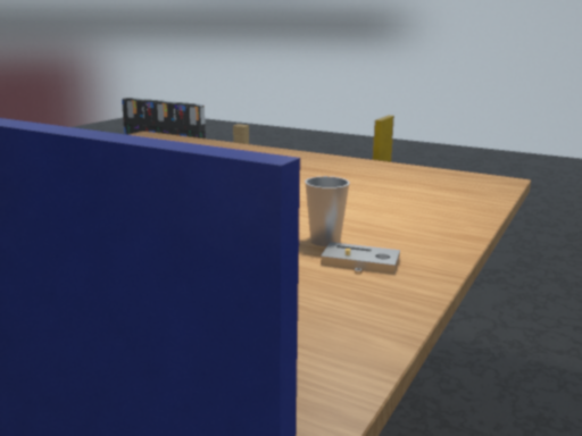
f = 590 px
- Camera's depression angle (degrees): 19
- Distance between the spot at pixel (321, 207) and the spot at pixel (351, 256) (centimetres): 10
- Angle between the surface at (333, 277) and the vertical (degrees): 90
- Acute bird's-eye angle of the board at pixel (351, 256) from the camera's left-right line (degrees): 17
